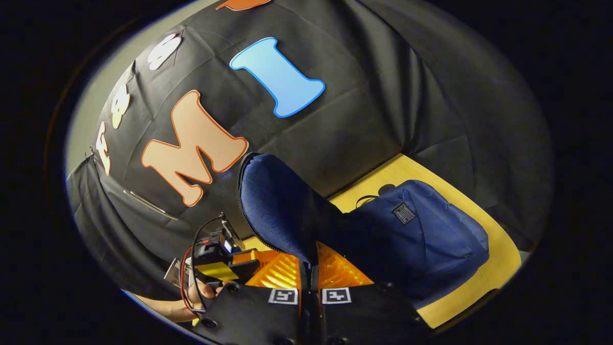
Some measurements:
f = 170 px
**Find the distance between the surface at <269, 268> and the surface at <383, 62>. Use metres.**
0.678 m.

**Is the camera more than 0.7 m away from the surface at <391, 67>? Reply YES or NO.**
NO.

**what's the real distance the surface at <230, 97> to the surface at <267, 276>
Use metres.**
0.525 m.

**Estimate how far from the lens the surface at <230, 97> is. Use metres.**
0.418 m.

